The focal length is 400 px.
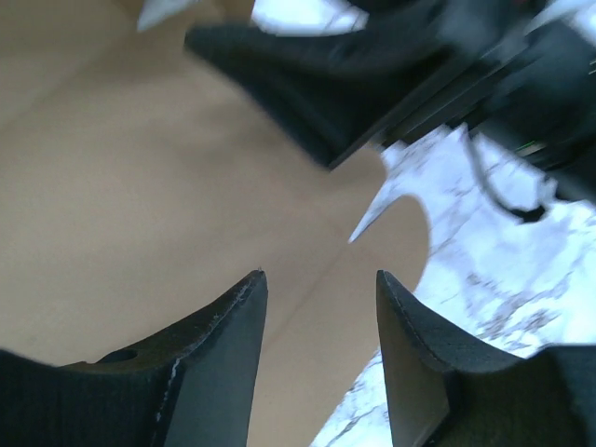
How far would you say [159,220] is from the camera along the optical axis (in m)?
0.24

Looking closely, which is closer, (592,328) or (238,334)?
(238,334)

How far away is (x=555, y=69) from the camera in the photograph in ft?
0.45

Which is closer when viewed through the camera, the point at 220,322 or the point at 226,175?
the point at 220,322

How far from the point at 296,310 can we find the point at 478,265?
0.15m

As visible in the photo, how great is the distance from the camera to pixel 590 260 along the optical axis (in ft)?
1.15

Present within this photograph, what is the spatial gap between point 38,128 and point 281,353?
0.595ft

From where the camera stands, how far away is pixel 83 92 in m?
0.23

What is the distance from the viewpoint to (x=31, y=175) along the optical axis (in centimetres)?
22.0

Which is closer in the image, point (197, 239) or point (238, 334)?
point (238, 334)

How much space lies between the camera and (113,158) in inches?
9.17

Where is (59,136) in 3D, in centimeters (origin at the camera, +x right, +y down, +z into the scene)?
(-12.5, -4.6, 22.6)

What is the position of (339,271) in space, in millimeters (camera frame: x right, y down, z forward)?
(28, 32, 269)

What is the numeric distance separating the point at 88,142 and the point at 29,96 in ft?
0.11

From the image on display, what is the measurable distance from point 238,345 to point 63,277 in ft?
0.51

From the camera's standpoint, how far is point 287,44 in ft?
0.47

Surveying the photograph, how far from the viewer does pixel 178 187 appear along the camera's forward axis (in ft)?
0.80
